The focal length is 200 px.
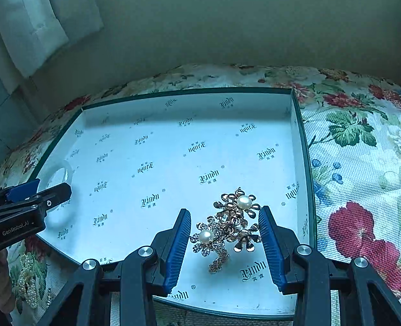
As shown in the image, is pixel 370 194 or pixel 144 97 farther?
pixel 144 97

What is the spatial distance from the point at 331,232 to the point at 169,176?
0.156 m

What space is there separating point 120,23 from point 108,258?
0.498 m

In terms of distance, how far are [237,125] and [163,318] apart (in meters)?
0.205

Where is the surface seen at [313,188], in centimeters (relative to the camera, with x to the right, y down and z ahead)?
(7.4, 1.7, 11.5)

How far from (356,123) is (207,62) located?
1.199 feet

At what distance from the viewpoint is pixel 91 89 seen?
50.3cm

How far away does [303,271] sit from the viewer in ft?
0.205

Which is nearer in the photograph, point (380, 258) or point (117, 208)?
point (380, 258)

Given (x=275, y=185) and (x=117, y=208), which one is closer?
(x=275, y=185)

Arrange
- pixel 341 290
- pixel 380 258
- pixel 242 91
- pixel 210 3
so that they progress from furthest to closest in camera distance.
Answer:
pixel 210 3
pixel 242 91
pixel 380 258
pixel 341 290

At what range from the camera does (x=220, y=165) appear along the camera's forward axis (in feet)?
0.620

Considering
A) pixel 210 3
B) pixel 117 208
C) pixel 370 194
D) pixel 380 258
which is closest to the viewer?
pixel 380 258

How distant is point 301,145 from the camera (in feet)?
0.493

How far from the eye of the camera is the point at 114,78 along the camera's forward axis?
480 mm

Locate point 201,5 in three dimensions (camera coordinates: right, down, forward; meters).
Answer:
(-0.010, -0.345, 0.331)

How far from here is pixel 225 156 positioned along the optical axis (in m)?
0.194

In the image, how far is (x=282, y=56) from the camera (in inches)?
15.33

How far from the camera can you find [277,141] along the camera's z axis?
193mm

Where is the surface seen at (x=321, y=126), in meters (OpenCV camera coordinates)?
(0.141, -0.044, 0.196)

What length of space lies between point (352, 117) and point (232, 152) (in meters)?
0.170

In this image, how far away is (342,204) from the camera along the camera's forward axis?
0.134 m

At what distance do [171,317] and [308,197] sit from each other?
0.134 metres
